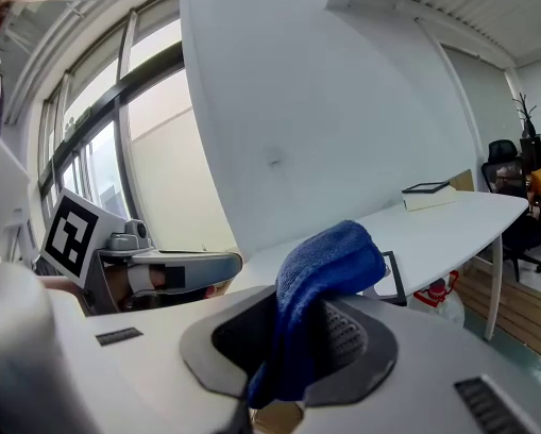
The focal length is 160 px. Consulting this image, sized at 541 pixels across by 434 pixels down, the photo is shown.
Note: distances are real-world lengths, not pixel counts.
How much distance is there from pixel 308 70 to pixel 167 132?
1.242 metres

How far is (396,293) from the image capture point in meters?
0.257

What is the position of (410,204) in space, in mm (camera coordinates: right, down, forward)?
(637, -47, 570)

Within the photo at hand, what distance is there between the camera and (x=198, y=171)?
1.209 meters

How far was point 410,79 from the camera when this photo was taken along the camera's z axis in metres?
0.689

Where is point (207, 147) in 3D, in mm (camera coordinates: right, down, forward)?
(-376, -401, 877)

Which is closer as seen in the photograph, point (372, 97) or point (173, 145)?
point (372, 97)

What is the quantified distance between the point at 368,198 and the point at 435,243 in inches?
23.37

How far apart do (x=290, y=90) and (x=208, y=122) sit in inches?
20.84

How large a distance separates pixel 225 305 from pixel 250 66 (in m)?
1.238

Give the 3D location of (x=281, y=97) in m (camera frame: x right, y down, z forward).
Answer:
(0.046, -0.712, 0.813)

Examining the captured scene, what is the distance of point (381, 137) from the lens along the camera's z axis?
79.9cm

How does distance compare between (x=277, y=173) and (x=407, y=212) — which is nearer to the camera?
(x=407, y=212)

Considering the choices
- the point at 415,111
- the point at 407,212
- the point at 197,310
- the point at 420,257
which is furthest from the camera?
the point at 415,111

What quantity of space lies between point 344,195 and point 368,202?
165 mm

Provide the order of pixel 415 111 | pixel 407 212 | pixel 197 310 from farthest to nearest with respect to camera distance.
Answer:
pixel 415 111, pixel 407 212, pixel 197 310

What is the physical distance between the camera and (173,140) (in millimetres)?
1210

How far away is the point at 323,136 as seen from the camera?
832 millimetres

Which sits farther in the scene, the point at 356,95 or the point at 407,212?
the point at 356,95

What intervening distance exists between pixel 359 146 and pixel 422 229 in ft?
2.068

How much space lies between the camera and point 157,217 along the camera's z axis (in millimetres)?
1335

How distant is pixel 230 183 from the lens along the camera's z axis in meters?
0.906

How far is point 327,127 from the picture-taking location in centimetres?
82.0
